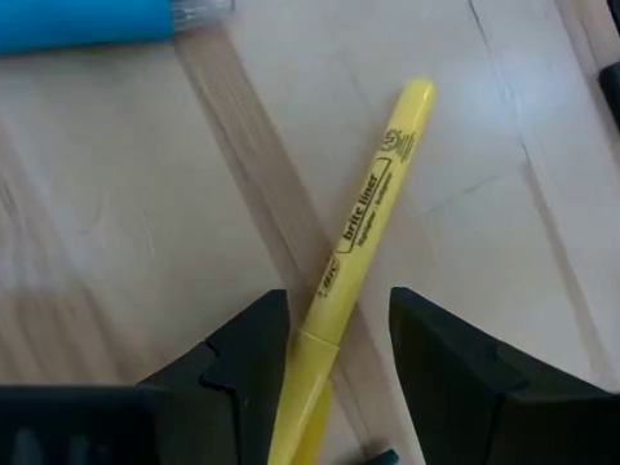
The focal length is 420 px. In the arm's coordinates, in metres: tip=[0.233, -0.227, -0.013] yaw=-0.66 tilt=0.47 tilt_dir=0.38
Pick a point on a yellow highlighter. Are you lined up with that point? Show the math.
Yellow highlighter: at (366, 212)
Spot straight below the gripper: (339, 309)
Error right in the picture: about 0.002 m
Error up in the picture: about 0.025 m
Picture right, in the arm's axes = (cos(yaw), sin(yaw)) = (cos(-0.66), sin(-0.66)) = (0.790, -0.613)
Picture up, in the arm's axes = (-sin(yaw), cos(yaw)) = (0.613, 0.790)
Move = error right * picture right + error up * picture up = 0.002 * (0.790, -0.613) + 0.025 * (0.613, 0.790) = (0.017, 0.019) m
New position = tip + move = (0.233, -0.227) + (0.017, 0.019) = (0.250, -0.208) m
Length of the move = sqrt(0.017^2 + 0.019^2) = 0.025 m
Lined up (within 0.02 m)? 0.025 >= 0.02, so no
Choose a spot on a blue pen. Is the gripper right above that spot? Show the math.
Blue pen: at (39, 20)
Spot straight below the gripper: (339, 309)
Error right in the picture: about -0.069 m
Error up in the picture: about 0.061 m
Picture right, in the arm's axes = (cos(yaw), sin(yaw)) = (cos(-0.66), sin(-0.66)) = (0.790, -0.613)
Picture up, in the arm's axes = (-sin(yaw), cos(yaw)) = (0.613, 0.790)
Move = error right * picture right + error up * picture up = -0.069 * (0.790, -0.613) + 0.061 * (0.613, 0.790) = (-0.017, 0.090) m
New position = tip + move = (0.233, -0.227) + (-0.017, 0.090) = (0.216, -0.137) m
Length of the move = sqrt((-0.017)^2 + 0.090^2) = 0.092 m
Lined up (within 0.02 m)? 0.092 >= 0.02, so no
